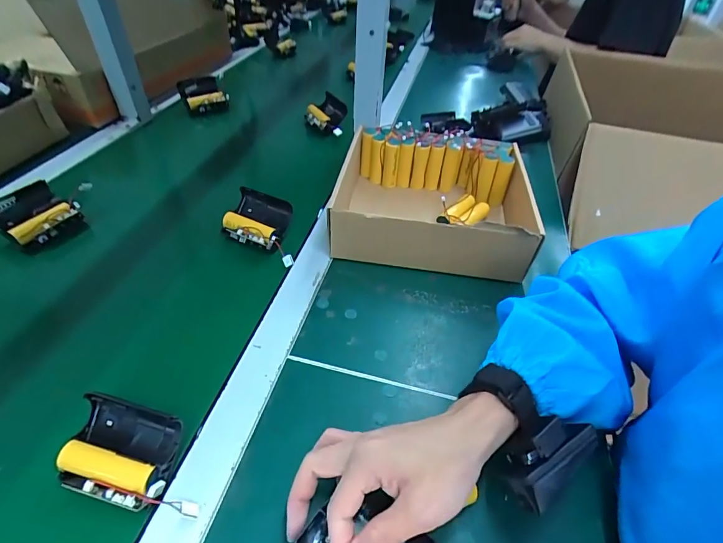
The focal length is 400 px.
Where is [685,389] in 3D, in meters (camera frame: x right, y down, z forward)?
(0.196, 0.072, 0.241)

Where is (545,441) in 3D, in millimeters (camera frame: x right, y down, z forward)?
(124, 114, 266)

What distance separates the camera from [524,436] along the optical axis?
279 millimetres

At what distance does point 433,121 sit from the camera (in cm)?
75.9

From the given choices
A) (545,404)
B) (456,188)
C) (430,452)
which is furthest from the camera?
(456,188)

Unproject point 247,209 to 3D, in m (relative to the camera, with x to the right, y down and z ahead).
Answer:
(-0.152, -0.083, 0.533)

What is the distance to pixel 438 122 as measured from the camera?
0.764 m

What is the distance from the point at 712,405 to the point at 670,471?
49 millimetres

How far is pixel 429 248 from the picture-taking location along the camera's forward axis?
45.8 centimetres

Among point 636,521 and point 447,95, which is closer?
point 636,521

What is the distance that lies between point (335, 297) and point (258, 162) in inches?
30.27

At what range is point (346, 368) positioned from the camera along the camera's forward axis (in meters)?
0.386

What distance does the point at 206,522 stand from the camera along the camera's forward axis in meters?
0.288

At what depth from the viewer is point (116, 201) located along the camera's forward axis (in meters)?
0.745

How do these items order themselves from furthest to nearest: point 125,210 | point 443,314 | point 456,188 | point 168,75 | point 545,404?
point 168,75, point 125,210, point 456,188, point 443,314, point 545,404

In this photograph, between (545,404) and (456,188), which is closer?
(545,404)

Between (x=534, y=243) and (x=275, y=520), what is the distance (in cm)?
35.8

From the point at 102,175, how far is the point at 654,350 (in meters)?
0.842

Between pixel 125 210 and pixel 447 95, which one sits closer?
pixel 125 210

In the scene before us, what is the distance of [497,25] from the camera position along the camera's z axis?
1.146 metres

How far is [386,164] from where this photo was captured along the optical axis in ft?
1.929

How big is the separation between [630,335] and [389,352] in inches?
8.12

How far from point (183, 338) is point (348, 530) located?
72.9cm
